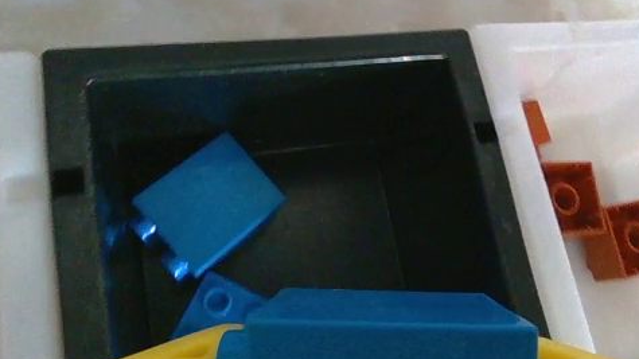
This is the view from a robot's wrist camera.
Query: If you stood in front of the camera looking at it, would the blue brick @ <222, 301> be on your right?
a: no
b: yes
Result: b: yes
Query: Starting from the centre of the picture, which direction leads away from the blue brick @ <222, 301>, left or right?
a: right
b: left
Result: a: right
